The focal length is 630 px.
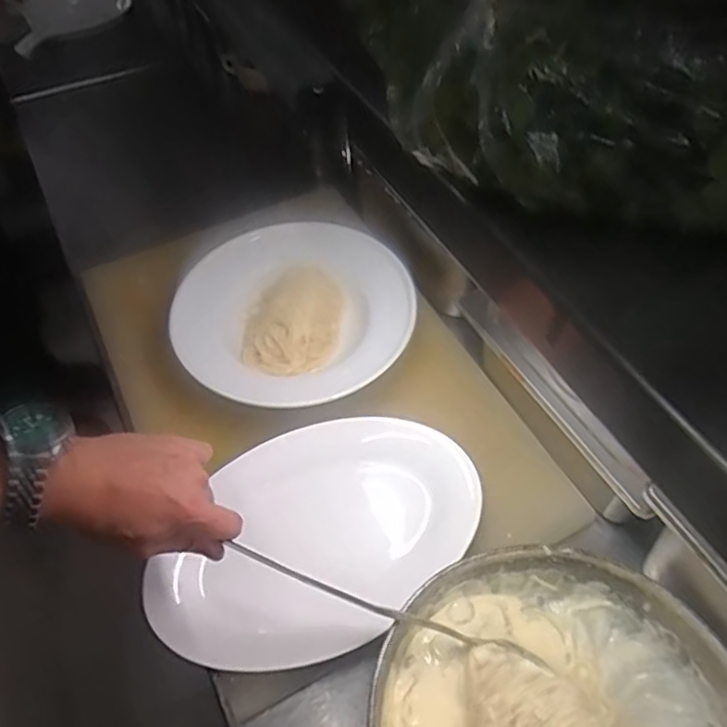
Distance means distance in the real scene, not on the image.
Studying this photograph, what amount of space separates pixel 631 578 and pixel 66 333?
166.2 centimetres

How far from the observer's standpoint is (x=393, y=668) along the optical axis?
1.547 feet

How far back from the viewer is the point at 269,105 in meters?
1.190

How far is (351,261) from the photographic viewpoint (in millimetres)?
689

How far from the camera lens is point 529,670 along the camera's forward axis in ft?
1.475

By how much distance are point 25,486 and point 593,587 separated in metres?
0.426

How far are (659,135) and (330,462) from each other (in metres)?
0.436

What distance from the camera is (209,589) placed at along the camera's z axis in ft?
1.681

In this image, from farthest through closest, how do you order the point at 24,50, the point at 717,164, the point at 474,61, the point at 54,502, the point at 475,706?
the point at 24,50 > the point at 475,706 > the point at 54,502 > the point at 474,61 > the point at 717,164

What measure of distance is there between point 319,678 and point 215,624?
3.80 inches

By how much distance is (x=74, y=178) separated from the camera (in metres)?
1.117

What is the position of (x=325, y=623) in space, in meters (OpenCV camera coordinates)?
(-0.031, 0.209, 0.509)

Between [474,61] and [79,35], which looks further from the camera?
[79,35]

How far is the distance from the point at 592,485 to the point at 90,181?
1.001 meters

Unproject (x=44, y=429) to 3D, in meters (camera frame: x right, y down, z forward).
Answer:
(-0.203, 0.042, 0.402)

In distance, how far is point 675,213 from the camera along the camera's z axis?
216 mm

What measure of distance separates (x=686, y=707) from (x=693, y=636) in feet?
0.181

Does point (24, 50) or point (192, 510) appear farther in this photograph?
point (24, 50)

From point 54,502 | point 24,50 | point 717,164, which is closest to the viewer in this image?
point 717,164

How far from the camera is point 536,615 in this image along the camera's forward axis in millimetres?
518

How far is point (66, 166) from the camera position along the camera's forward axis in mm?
1101

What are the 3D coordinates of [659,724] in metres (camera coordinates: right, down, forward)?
(0.219, 0.267, 0.468)

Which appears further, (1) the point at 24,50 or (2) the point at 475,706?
(1) the point at 24,50
